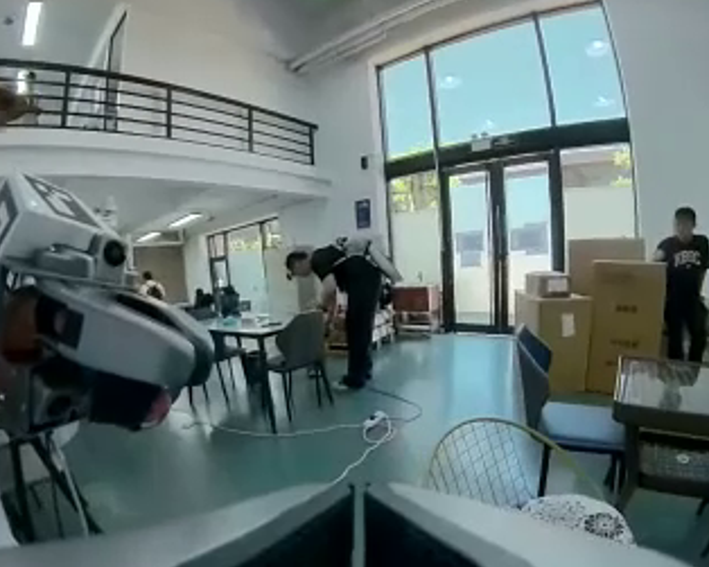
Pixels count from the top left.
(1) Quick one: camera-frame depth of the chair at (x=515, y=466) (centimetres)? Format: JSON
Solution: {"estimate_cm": 164.4}
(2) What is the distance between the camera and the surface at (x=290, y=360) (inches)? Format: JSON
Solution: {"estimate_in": 93.7}
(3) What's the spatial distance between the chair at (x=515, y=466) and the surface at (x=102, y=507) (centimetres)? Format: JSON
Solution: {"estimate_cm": 242.6}
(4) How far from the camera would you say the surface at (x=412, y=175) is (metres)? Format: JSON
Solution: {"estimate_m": 5.498}
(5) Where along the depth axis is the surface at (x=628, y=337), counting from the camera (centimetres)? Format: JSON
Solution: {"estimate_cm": 227.9}
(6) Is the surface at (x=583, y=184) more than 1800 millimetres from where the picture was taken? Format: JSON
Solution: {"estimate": true}
